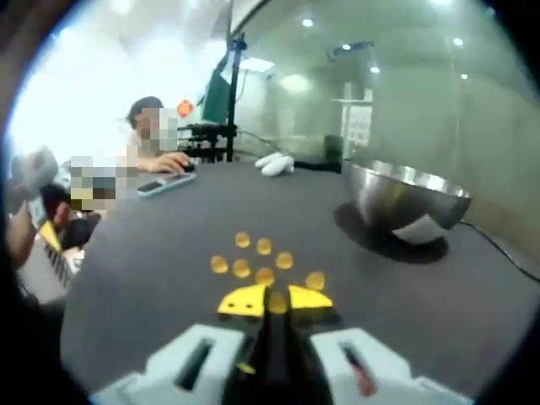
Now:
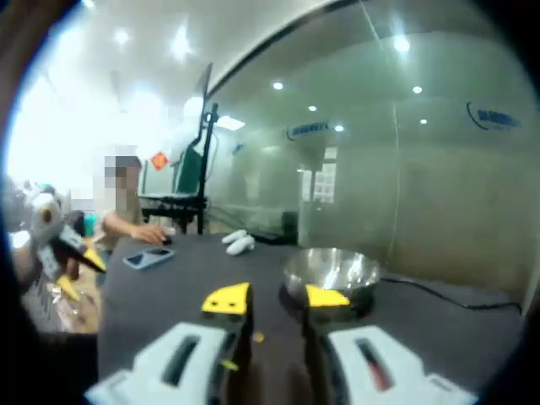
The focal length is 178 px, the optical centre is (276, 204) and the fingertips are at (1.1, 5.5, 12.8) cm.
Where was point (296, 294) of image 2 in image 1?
[364, 213]
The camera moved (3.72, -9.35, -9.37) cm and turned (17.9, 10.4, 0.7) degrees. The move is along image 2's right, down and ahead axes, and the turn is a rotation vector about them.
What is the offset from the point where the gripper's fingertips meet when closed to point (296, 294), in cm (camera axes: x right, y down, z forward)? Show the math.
Match in image 1: (364, 213)
Lens distortion: too large to triangulate
Depth by eye ≈ 27.3 cm
Right of the camera ≈ 3.4 cm
Down from the camera ≈ 15.4 cm
From the fingertips = (right, down, depth) - fingertips = (3.4, 15.4, 27.3) - (1.1, 5.5, 12.8) = (2.3, 9.9, 14.5) cm
Between the fingers? no
